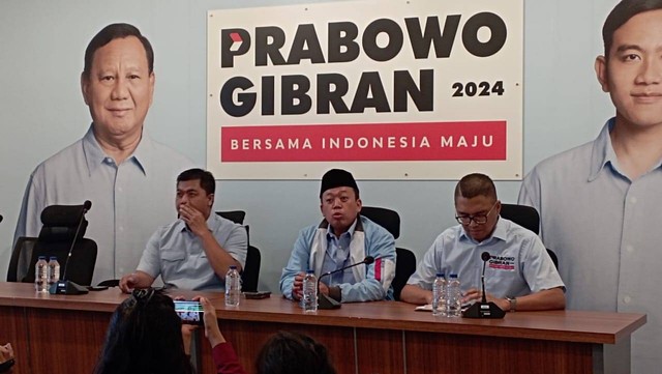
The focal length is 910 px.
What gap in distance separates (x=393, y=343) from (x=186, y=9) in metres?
2.88

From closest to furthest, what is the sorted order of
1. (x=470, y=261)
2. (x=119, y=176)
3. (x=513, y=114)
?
(x=470, y=261), (x=513, y=114), (x=119, y=176)

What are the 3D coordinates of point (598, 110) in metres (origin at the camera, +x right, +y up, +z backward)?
(1.37, 0.39, -4.67)

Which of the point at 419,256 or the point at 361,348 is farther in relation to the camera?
the point at 419,256

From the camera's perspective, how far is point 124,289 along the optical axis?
4.34 m

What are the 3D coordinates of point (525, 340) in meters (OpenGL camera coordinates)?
(0.68, -0.54, -3.20)

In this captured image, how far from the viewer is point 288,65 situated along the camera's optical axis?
17.4ft

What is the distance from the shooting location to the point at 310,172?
529cm

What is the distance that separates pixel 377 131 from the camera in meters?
5.12

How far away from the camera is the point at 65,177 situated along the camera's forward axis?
232 inches

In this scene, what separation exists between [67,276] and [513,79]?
260 cm

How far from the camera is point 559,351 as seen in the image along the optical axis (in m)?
3.15

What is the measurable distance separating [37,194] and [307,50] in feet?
6.79

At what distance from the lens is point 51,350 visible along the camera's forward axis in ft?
13.0

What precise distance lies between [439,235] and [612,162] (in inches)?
39.3

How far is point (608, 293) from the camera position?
4680 millimetres

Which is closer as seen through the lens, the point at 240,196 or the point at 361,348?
the point at 361,348

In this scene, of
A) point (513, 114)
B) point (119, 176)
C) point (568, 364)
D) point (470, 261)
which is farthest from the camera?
point (119, 176)

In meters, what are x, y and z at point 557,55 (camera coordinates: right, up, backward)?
(1.17, 0.68, -4.71)

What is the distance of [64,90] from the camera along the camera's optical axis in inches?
231

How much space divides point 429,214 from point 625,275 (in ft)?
3.50

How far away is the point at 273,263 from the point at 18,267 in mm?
1476

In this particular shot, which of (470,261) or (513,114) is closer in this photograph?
(470,261)
